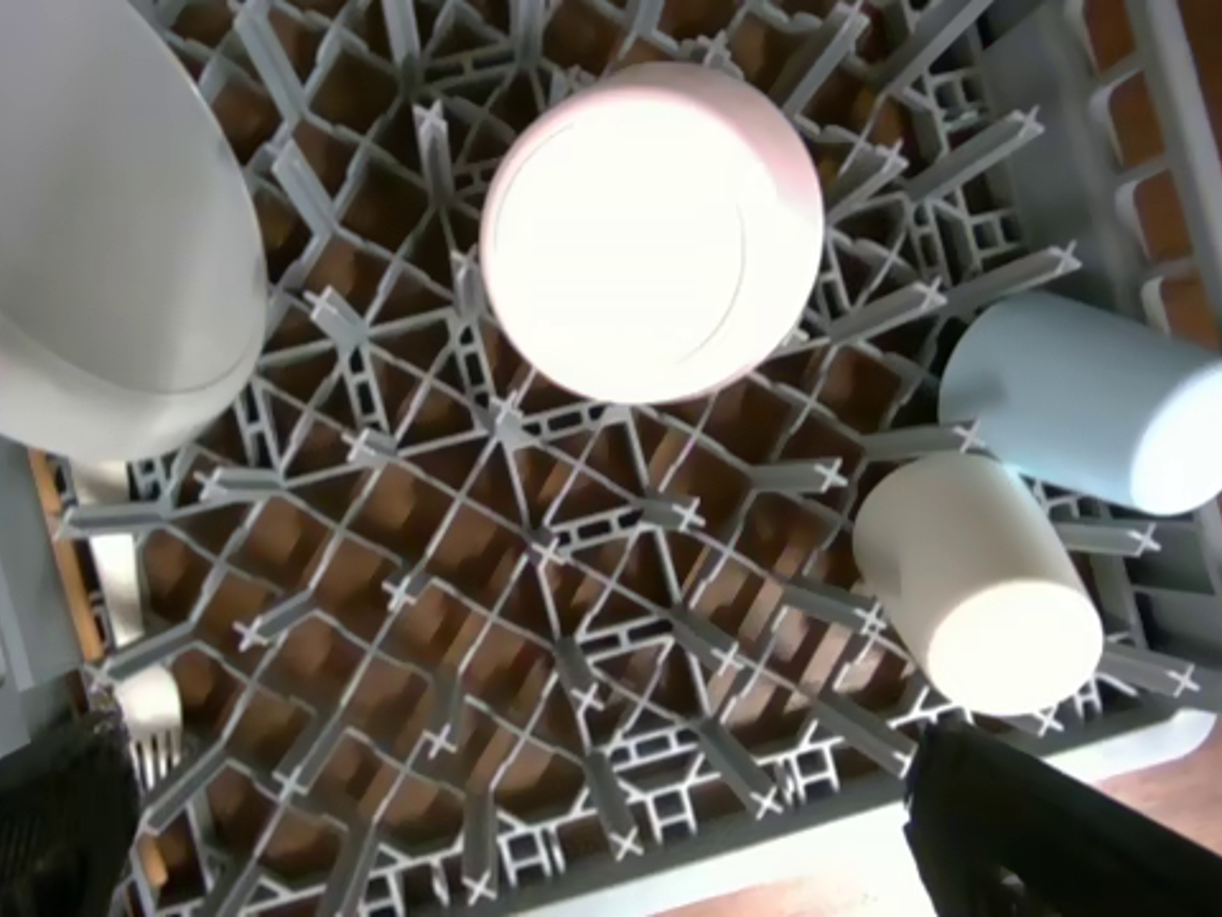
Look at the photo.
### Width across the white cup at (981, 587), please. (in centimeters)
about 6.8 cm

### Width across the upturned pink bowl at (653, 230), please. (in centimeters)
about 11.2 cm

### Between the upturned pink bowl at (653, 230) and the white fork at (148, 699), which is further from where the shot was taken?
the white fork

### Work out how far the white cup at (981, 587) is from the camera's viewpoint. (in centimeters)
about 27.8 cm

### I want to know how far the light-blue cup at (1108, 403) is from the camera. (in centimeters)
about 29.3 cm

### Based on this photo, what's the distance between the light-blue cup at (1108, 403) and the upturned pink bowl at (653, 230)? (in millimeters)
about 181 mm

